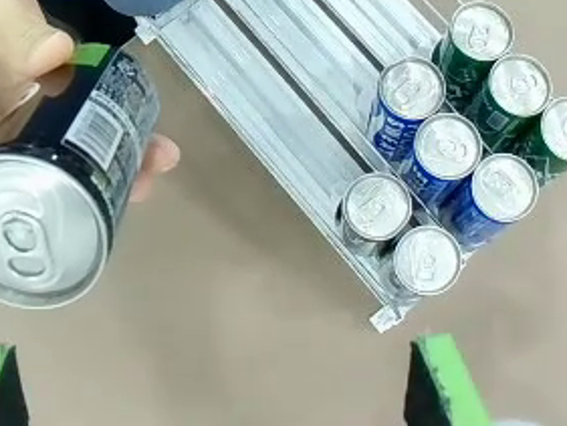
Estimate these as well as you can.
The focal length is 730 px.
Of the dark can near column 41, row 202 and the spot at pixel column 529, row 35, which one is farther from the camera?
The spot at pixel column 529, row 35, it's more distant.
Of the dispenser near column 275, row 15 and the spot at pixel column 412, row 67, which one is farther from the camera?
The dispenser near column 275, row 15, it's more distant.
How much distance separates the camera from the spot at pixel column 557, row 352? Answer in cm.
64.5 cm from the camera.
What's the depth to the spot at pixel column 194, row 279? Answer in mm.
Its depth is about 666 mm.
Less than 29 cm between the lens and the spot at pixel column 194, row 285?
nope
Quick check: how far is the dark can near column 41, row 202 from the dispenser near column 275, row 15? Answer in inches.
21.3 in
